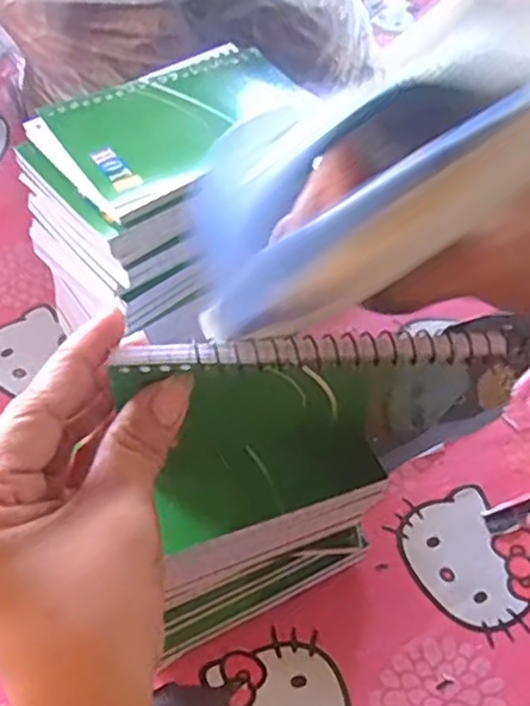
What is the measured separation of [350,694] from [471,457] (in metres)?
0.165

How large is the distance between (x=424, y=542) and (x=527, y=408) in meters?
0.123

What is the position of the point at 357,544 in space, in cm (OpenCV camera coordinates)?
(4.6, 9.5, 35.1)

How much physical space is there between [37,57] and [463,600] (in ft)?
1.470

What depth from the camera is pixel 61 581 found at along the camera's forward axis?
0.628 feet

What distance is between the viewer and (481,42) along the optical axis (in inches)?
29.65

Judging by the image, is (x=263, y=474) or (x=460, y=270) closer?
(x=460, y=270)

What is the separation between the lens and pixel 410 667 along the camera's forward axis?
0.360m

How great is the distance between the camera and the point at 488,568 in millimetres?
396

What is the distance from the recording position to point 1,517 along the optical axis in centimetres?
19.7

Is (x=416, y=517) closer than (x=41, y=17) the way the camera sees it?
Yes

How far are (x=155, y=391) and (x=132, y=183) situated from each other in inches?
5.51

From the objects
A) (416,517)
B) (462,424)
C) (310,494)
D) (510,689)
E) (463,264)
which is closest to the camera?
(463,264)

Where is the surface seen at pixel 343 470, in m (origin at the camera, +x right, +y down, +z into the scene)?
(0.033, 0.049, 0.298)

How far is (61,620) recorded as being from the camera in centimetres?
18.9

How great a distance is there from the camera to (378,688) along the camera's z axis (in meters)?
0.352

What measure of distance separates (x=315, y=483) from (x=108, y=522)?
11.0 centimetres

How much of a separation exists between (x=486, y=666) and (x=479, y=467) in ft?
0.397

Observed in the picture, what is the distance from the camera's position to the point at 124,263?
1.094 ft

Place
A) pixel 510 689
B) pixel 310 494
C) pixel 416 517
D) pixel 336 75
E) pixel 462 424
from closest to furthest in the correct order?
pixel 310 494 → pixel 510 689 → pixel 416 517 → pixel 462 424 → pixel 336 75

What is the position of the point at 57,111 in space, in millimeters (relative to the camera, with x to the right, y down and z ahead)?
(-102, -118, 364)

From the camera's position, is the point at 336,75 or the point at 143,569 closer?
the point at 143,569

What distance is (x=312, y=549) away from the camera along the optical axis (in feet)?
1.141
